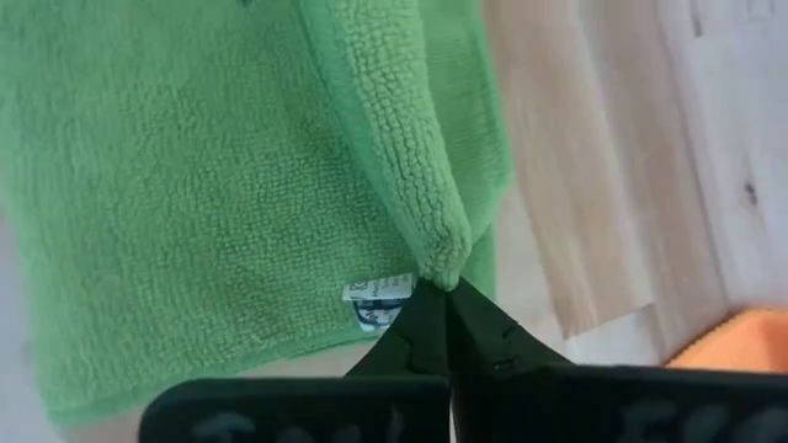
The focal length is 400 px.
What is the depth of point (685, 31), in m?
0.16
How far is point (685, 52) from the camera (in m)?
0.16
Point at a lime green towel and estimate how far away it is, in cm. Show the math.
Position in the image: (211, 185)
Endpoints: (8, 212), (494, 212)
Size in pixels = 494 - 8 = 486 px
Real size ≈ 15.4 cm
Distance from the camera = focal length * real size / size in pixels = 400 * 15.4 / 486 = 12.7 cm
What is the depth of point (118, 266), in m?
0.12
